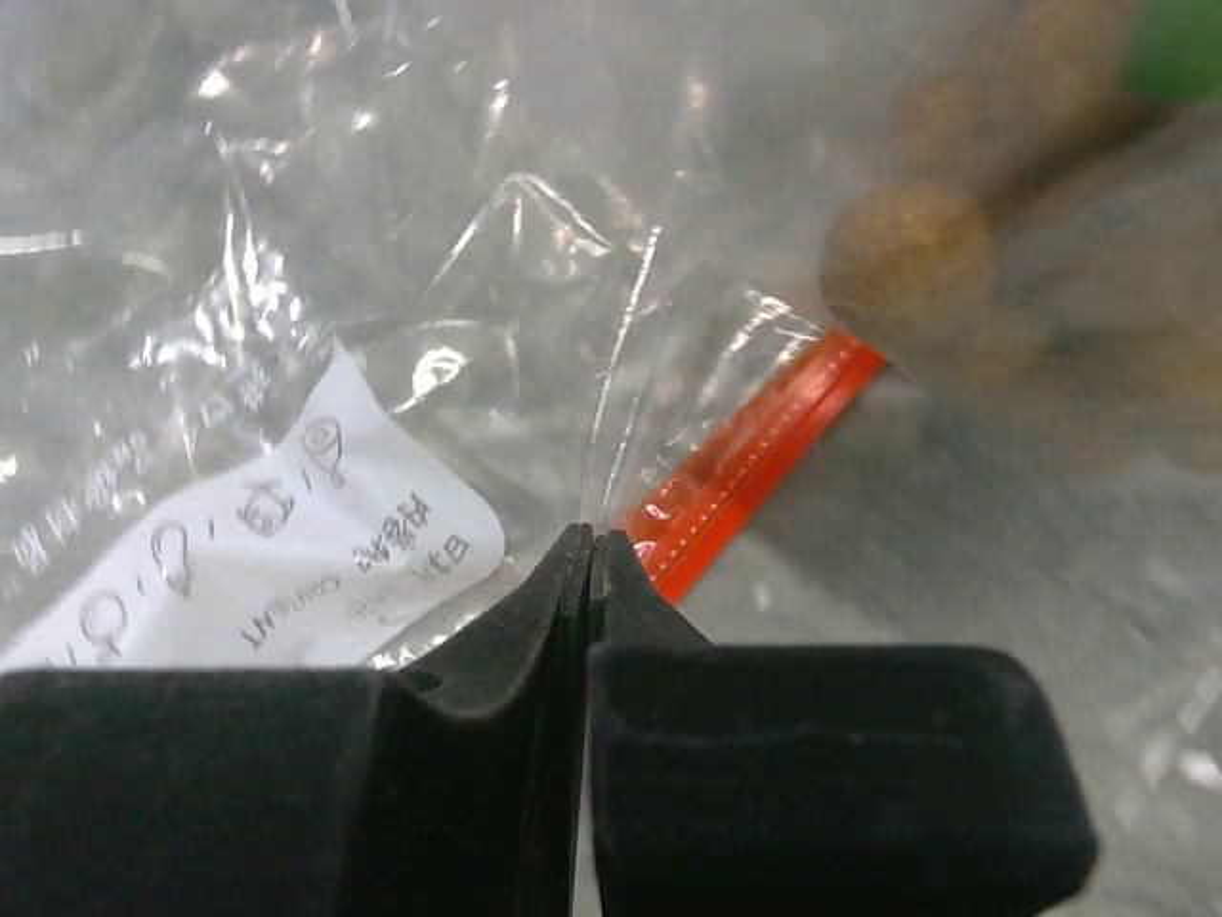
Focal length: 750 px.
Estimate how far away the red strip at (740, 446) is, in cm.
16.1
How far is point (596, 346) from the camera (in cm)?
16.1
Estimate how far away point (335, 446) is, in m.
0.157
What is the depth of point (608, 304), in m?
0.161
